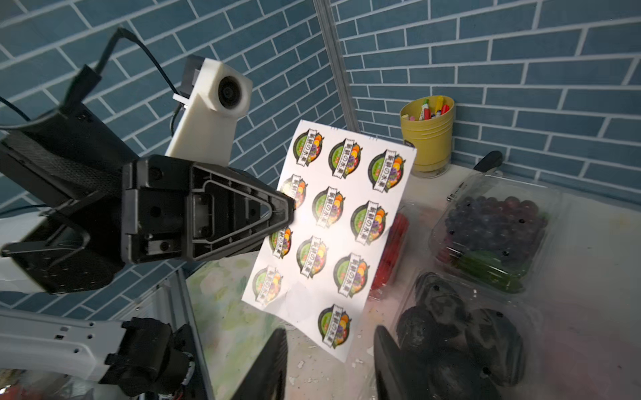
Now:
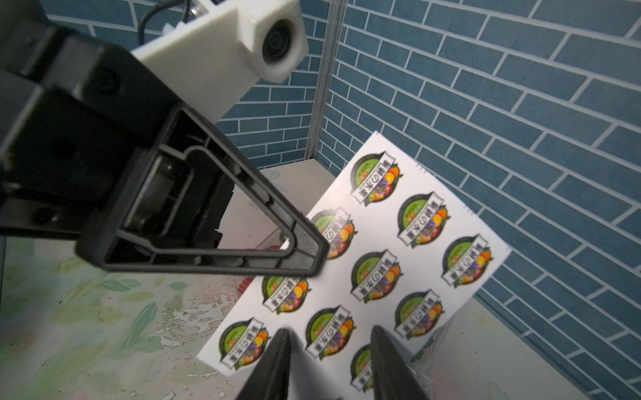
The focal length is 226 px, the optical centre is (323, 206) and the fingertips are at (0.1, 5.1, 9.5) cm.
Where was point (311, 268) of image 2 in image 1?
[286, 218]
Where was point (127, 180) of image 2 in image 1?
[187, 214]
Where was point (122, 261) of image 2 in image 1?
[200, 254]
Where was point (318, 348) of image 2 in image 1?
[307, 270]
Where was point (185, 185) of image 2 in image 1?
[213, 204]
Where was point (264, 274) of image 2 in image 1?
[267, 234]
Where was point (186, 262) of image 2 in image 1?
[226, 243]
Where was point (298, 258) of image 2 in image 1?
[277, 216]
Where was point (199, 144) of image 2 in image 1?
[208, 179]
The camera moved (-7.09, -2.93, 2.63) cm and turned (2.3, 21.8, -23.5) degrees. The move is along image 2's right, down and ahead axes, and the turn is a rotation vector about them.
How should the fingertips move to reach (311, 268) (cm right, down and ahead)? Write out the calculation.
Match in image 1: (286, 218)
Lens distortion: small
Corrected for the turn = (286, 218) rotated by (-2.3, -21.8, 23.5) degrees = (185, 192)
Disparity in x = 185 − 311 = -126 px
Pixels from centre = 185 − 323 = -138 px
Depth = (focal length × move right − pixels from centre × move ahead) ÷ disparity = (226 × (-7.09) − (-138) × 2.63) ÷ (-126) = (-1602.34 − (-362.94)) ÷ (-126) = -1239.4 ÷ (-126) = 9.8 cm
Right of the camera ≈ -0.5 cm
Down from the camera ≈ 2.5 cm
From the fingertips = (right, down, depth) − fingertips = (-0.5, 2.5, 9.8) − (0.1, 5.1, 9.5) = (-0.6, -2.6, 0.3) cm
Between the fingers? no
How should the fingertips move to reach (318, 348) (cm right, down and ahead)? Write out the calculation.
Match in image 1: (307, 270)
Lens distortion: small
Corrected for the turn = (307, 270) rotated by (-2.3, -21.8, 23.5) degrees = (184, 256)
Disparity in x = 184 − 318 = -134 px
Pixels from centre = 184 − 323 = -139 px
Depth = (focal length × move right − pixels from centre × move ahead) ÷ disparity = (226 × (-7.09) − (-139) × 2.63) ÷ (-134) = (-1602.34 − (-365.57)) ÷ (-134) = -1236.77 ÷ (-134) = 9.2 cm
Right of the camera ≈ -0.2 cm
Down from the camera ≈ 5.4 cm
From the fingertips = (right, down, depth) − fingertips = (-0.2, 5.4, 9.2) − (0.1, 5.1, 9.5) = (-0.3, 0.3, -0.3) cm
Between the fingers? yes
